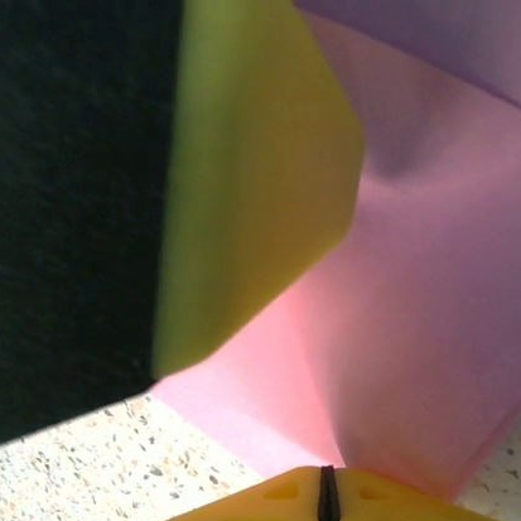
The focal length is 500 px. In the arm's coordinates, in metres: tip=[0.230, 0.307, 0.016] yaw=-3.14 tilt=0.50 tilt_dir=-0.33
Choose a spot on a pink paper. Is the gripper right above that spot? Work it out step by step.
Pink paper: pixel (500, 232)
Where the gripper would land: (348, 465)
Gap right in the picture: about 0.025 m
Gap up in the picture: about 0.050 m
Picture right, in the arm's axes = (cos(yaw), sin(yaw)) = (cos(-3.14), sin(-3.14)) = (-1.000, -0.002)
Picture up, in the arm's axes = (-sin(yaw), cos(yaw)) = (0.002, -1.000)
Move = gap right * picture right + gap up * picture up = 0.025 * (-1.000, -0.002) + 0.050 * (0.002, -1.000) = (-0.025, -0.050) m
Target = tip + move = (0.230, 0.307) + (-0.025, -0.050) = (0.205, 0.257) m
Distance to move = sqrt((-0.025)^2 + (-0.050)^2) = 0.056 m
Lined up (within 0.02 m)? 0.056 >= 0.02, so no
